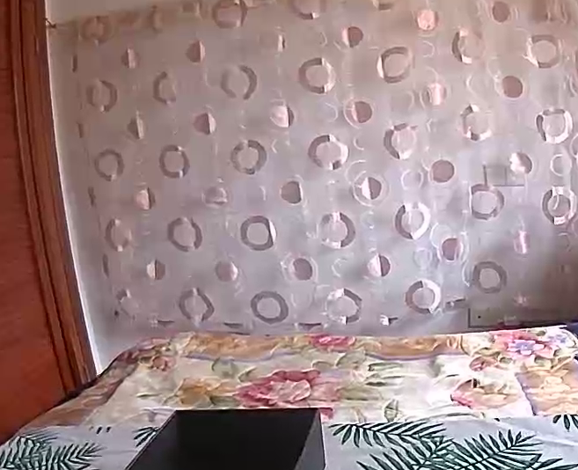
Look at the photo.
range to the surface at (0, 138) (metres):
1.3
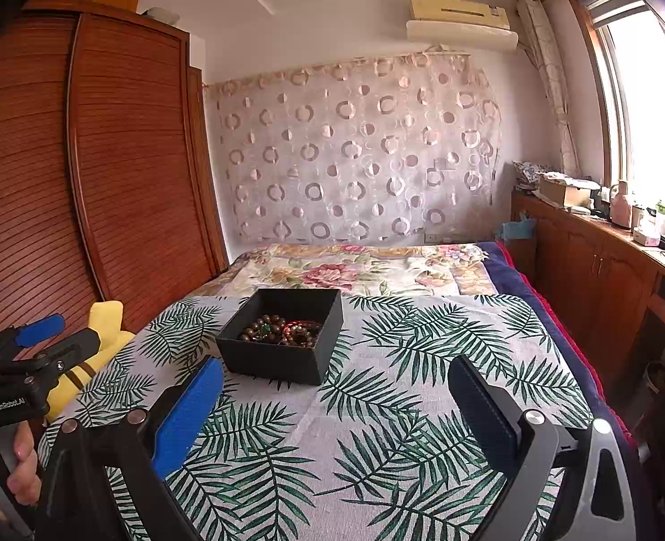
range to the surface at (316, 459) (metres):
0.2
